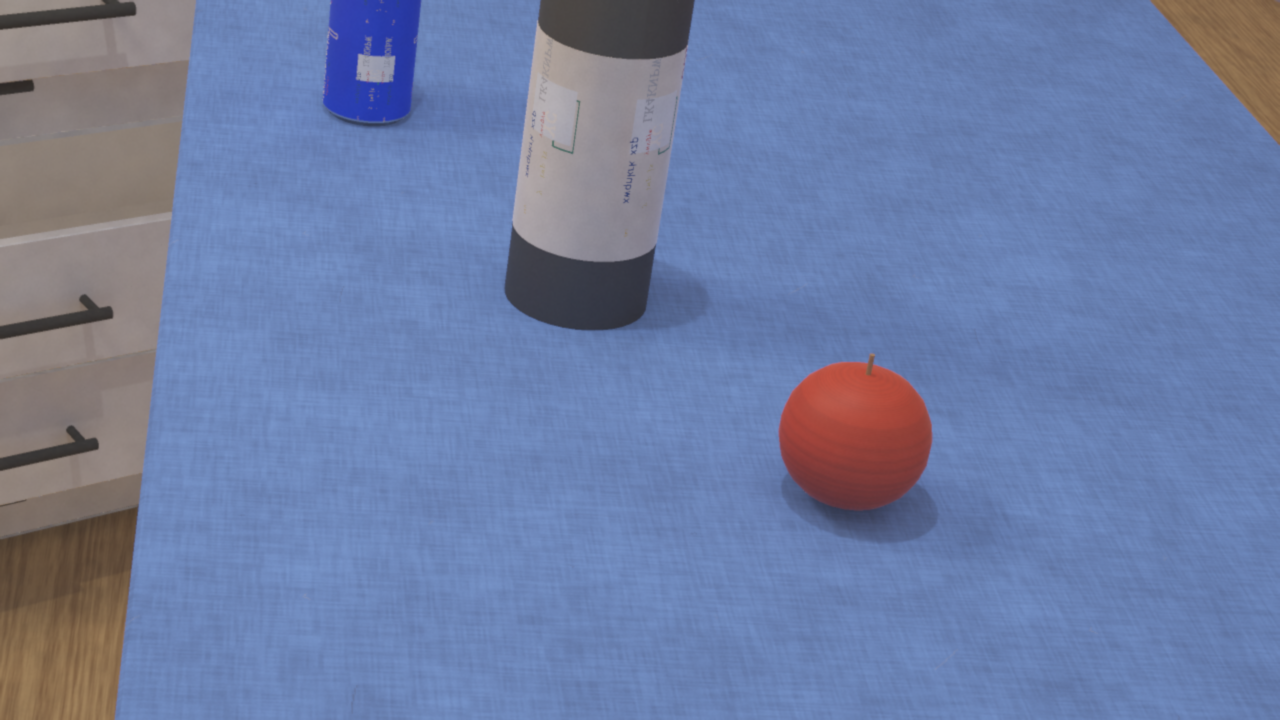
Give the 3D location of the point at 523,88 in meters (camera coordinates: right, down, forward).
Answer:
(-0.074, -0.172, 1.483)

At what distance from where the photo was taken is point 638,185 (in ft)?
3.845

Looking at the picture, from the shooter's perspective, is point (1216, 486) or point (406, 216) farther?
point (406, 216)

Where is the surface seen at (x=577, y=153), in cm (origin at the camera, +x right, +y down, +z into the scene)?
(-3.1, -10.2, 115.7)

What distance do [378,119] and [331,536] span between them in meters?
0.446

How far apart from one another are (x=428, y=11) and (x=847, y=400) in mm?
635

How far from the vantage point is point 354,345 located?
1155mm

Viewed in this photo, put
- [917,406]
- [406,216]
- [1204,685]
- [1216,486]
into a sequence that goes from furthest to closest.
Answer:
[406,216], [1216,486], [917,406], [1204,685]

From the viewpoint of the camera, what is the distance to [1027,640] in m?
1.007

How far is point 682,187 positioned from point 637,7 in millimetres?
270

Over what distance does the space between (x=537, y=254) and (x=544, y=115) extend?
74mm

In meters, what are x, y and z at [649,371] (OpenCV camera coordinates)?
(0.005, 0.006, 1.174)

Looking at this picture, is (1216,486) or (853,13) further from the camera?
(853,13)

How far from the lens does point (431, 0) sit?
1.600m

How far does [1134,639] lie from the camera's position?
3.346 ft

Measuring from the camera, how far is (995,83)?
63.45 inches

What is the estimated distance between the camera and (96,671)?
80.73 inches

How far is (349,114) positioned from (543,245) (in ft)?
0.828

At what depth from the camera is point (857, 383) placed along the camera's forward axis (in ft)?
3.463

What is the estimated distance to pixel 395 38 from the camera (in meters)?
1.369

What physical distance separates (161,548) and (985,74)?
2.727 feet

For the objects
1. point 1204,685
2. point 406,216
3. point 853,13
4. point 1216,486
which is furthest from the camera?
point 853,13
